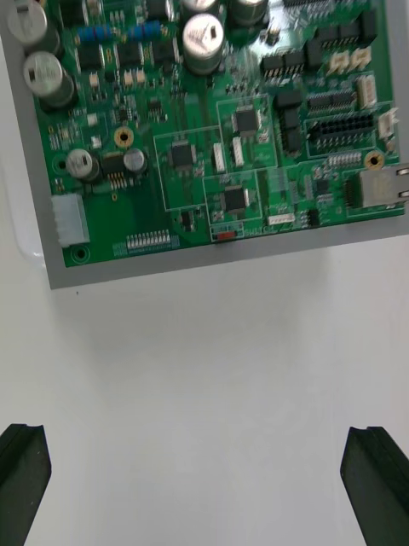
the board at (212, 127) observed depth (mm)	162
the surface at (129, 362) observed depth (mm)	326
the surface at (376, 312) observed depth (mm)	315
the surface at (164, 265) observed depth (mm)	171
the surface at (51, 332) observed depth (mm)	323
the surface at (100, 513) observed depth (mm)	341
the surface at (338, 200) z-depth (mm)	166
